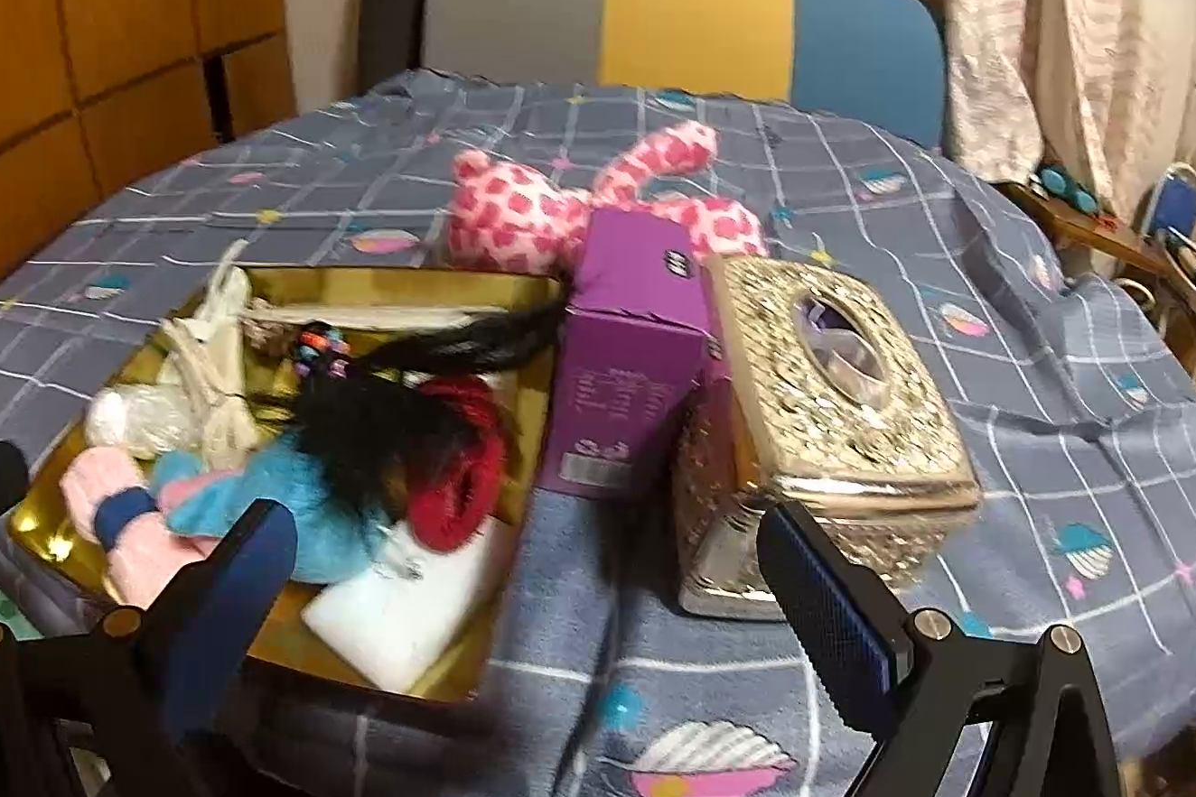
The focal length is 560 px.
Report the longest visible dimension of the box near (x=638, y=328).
Answer: 14.9 cm
How wide do my fingers need to spread to hold the box near (x=638, y=328)?
Answer: 5.9 cm
Taking depth into account, what's the distance between the box near (x=638, y=328) and the pink plush near (x=512, y=218)?
Answer: 18.3 cm
Need depth of the pink plush near (x=512, y=218) from the camera.
Answer: 37.5 cm
